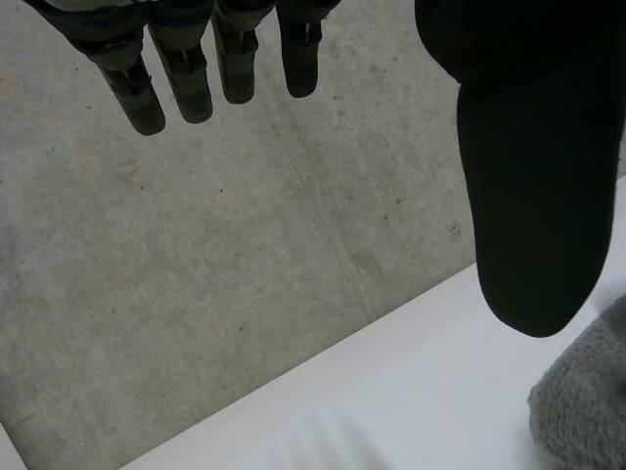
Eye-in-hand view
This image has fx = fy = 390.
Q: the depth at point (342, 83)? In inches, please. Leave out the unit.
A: 26.6
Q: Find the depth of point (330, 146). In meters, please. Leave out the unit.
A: 0.668
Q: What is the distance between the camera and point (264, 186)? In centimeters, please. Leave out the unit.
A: 64.4
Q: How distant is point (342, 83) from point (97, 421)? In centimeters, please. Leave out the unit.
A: 68.1
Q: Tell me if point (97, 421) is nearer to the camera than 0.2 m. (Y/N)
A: N
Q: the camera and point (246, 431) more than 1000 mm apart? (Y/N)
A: N
